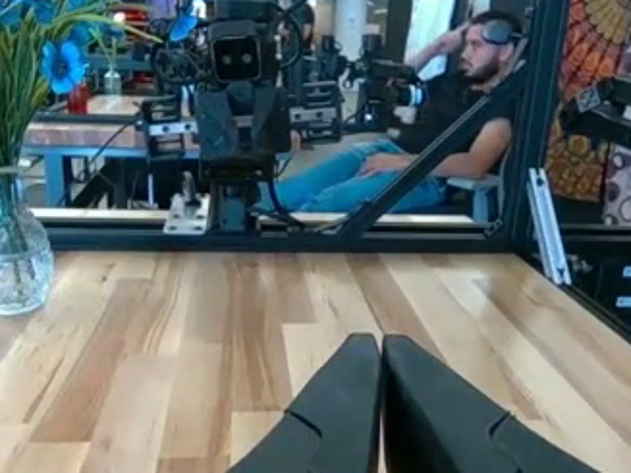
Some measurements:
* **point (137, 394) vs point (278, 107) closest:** point (137, 394)
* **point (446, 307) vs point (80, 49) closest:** point (80, 49)
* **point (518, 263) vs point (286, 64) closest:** point (286, 64)
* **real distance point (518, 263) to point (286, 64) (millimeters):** 376
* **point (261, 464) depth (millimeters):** 62
